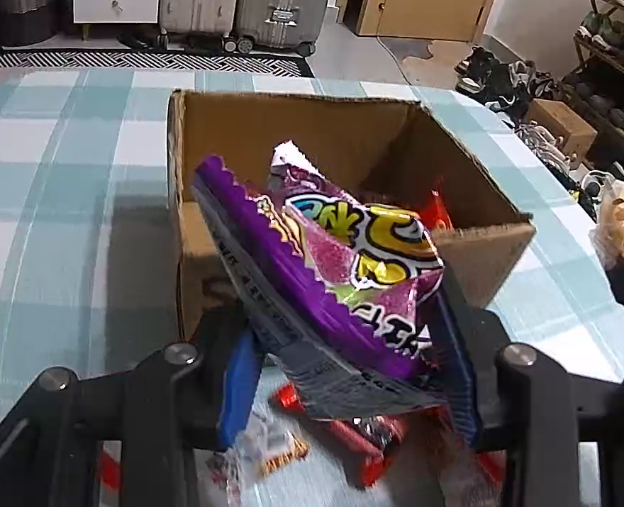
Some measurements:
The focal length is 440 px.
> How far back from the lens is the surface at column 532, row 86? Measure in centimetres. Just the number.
247.4
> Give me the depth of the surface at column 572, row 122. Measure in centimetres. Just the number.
205.2
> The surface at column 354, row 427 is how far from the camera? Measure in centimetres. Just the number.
30.1
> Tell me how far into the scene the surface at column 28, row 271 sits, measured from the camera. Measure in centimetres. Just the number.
34.3
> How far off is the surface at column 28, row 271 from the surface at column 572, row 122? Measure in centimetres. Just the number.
252.7
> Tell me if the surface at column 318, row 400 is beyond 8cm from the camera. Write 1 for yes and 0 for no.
1
